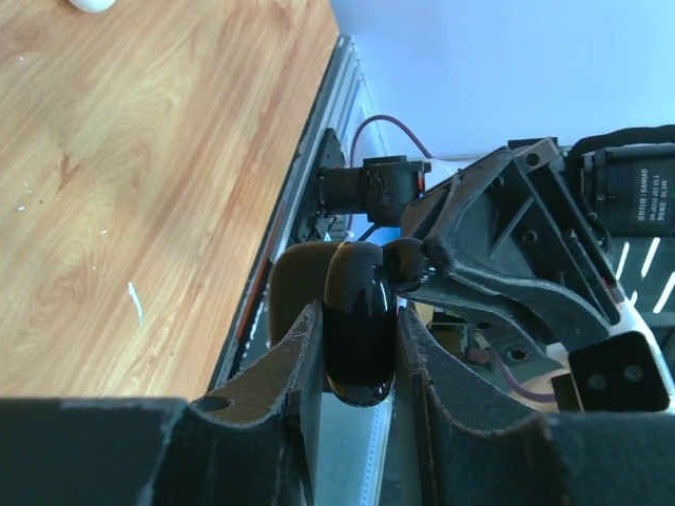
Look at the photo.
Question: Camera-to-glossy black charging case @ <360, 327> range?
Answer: That's 134 millimeters.

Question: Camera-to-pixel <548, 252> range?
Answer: That's 199 millimeters.

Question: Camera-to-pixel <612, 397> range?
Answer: That's 219 millimeters.

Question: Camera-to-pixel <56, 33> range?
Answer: That's 280 millimeters.

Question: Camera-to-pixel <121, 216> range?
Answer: That's 322 millimeters.

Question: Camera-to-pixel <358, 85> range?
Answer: That's 793 millimeters.

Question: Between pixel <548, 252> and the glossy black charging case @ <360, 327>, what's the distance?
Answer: Around 112 millimeters.

